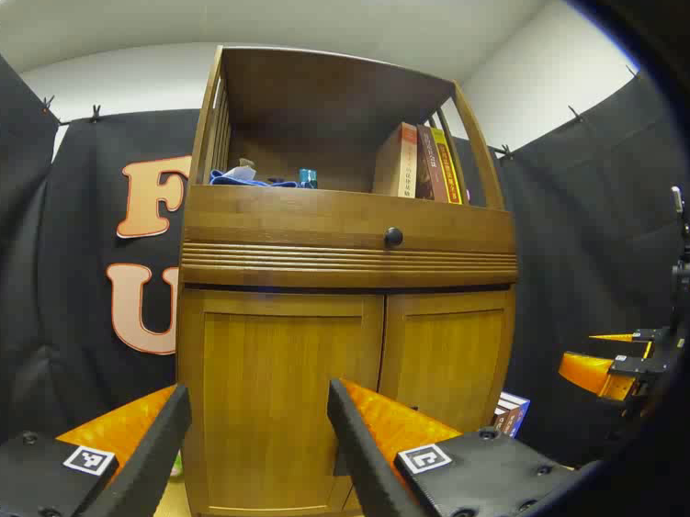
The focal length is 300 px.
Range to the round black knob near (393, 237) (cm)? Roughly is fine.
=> 41 centimeters
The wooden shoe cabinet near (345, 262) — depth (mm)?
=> 395 millimeters
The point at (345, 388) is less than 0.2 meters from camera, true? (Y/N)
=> Y
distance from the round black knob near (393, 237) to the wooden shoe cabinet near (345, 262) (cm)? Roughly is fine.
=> 8 centimeters
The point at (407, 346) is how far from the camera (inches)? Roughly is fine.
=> 17 inches
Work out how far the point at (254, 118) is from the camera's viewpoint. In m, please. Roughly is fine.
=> 0.72 meters
